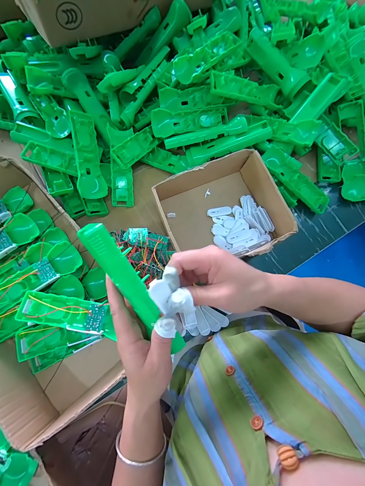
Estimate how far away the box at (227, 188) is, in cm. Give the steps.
Edges: (167, 235), (280, 192)
Physical size ~ 22.5 cm
Apparent size = sqrt((280 - 167)**2 + (235 - 192)**2) = 121 px
Focal length ~ 210 px
Depth = focal length * physical size / apparent size = 210 * 22.5 / 121 = 39.0 cm
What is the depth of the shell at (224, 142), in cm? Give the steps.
Edges: (187, 159), (271, 128)
Physical size ~ 17.6 cm
Apparent size = sqrt((271 - 187)**2 + (159 - 128)**2) = 90 px
Depth = focal length * physical size / apparent size = 210 * 17.6 / 90 = 41.1 cm
